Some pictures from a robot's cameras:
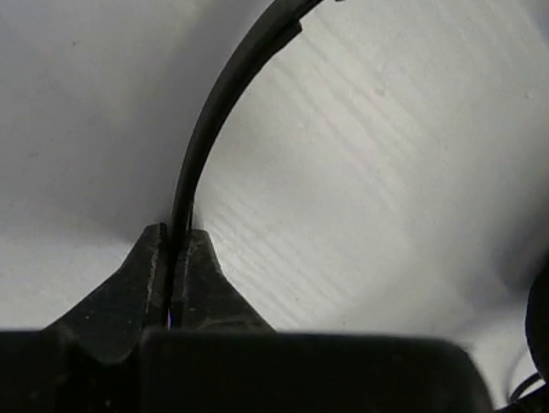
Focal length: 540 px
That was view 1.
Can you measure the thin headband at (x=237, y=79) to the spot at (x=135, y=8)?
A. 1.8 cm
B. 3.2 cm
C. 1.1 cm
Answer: B
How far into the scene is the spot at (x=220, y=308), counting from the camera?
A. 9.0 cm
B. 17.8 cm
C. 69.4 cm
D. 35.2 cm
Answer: A
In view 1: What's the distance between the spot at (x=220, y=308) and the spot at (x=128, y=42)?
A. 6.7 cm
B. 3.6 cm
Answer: A
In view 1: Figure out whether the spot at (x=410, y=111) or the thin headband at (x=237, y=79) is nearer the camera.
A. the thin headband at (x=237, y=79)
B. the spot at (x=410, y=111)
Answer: A
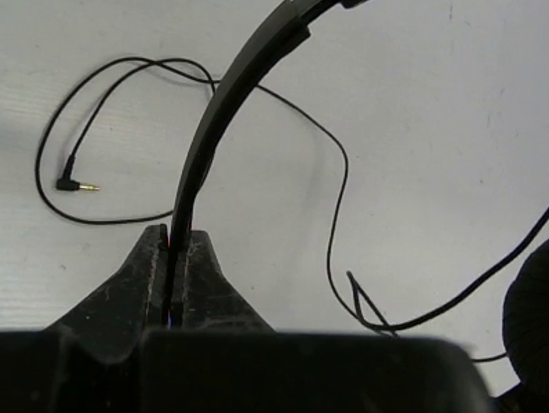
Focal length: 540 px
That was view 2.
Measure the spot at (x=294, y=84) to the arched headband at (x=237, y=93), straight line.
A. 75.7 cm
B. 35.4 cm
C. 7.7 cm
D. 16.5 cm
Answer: B
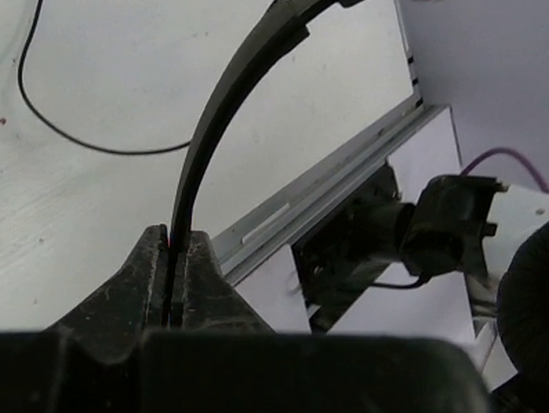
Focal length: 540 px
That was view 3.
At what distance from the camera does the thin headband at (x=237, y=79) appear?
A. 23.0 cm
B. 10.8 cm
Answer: B
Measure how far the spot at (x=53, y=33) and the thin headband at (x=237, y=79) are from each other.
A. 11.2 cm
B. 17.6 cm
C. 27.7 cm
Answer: C
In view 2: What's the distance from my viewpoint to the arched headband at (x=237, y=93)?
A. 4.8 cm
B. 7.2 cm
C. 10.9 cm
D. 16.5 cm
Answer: C
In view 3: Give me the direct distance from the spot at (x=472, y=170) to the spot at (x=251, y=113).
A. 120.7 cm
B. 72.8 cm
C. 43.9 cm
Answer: C
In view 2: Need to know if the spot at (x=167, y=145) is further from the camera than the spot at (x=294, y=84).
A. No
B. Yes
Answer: A
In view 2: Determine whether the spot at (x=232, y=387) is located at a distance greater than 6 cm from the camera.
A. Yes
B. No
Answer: B
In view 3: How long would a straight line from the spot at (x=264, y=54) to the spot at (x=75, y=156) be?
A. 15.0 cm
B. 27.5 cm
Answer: B
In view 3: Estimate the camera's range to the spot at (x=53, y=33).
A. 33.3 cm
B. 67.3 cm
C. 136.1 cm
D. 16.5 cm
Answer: A
